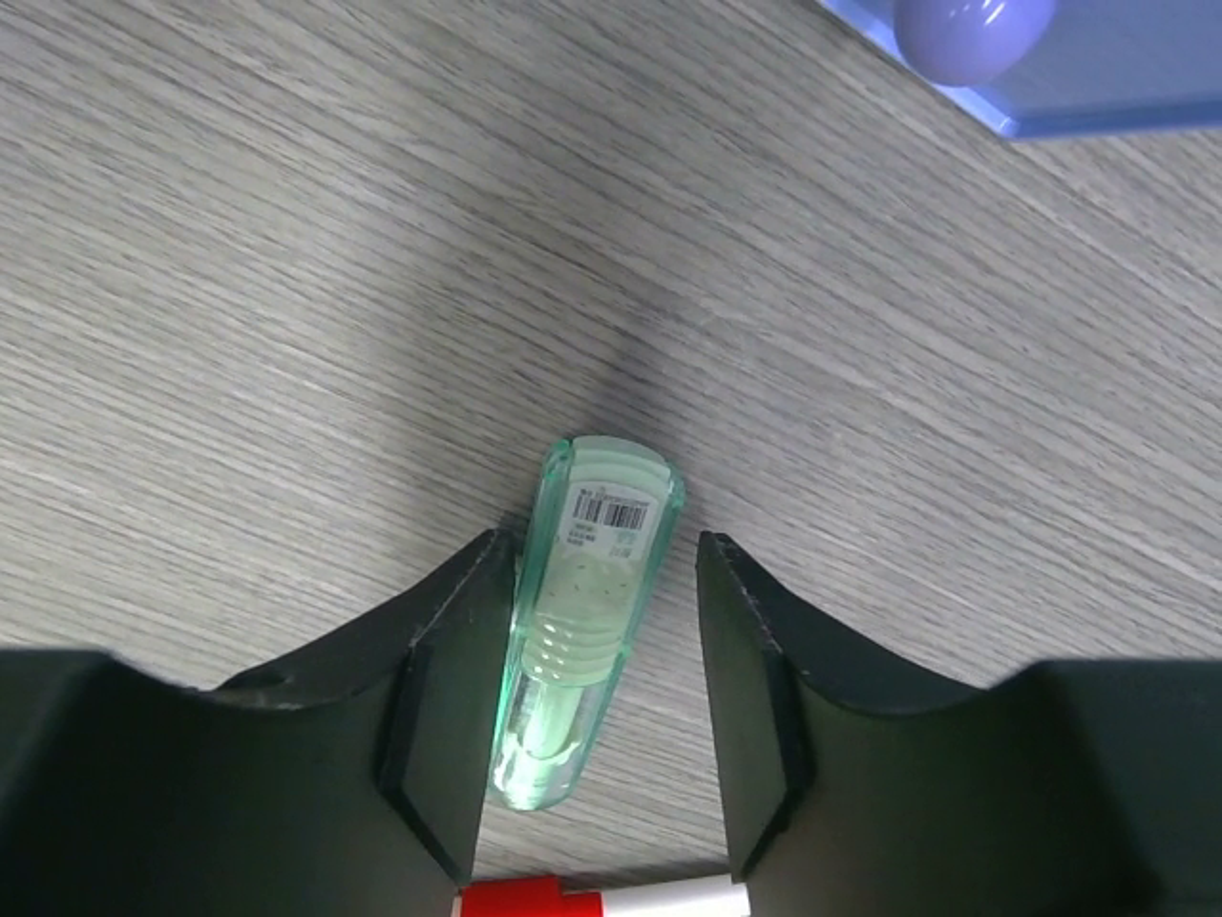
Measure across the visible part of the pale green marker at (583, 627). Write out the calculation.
Actual span ≈ 2.3 cm
Edges: (514, 610), (630, 639)
Span in the image = √((630 - 514)² + (639 - 610)²) = 120 px
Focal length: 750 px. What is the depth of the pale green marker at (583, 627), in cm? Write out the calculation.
Depth = focal length × actual span / span in the image = 750 × 2.3 / 120 = 14.4 cm
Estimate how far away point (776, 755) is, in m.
0.076
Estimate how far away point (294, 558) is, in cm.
14.8
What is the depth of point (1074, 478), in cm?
16.4
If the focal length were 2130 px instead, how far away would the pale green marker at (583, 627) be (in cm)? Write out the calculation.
Depth = focal length × actual span / span in the image = 2130 × 2.3 / 120 = 40.8 cm
